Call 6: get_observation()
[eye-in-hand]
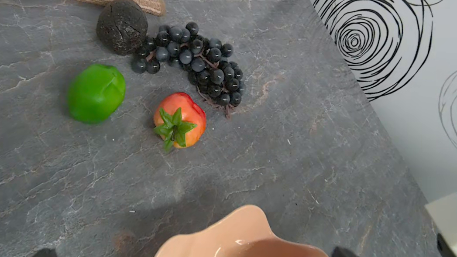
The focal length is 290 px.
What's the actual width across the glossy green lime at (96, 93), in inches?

The breadth of the glossy green lime at (96, 93) is about 2.5 in.

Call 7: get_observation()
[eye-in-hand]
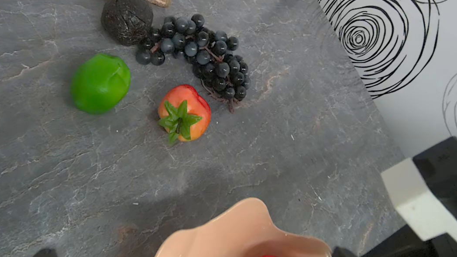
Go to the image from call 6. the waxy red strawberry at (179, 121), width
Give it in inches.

The real-world width of the waxy red strawberry at (179, 121) is close to 2.1 in.

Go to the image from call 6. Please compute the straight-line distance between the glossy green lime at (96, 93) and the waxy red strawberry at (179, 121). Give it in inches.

Straight-line distance, the glossy green lime at (96, 93) to the waxy red strawberry at (179, 121): 3.4 in.

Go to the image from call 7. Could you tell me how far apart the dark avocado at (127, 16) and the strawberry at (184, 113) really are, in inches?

A string stretched from the dark avocado at (127, 16) to the strawberry at (184, 113) would measure 4.7 in.

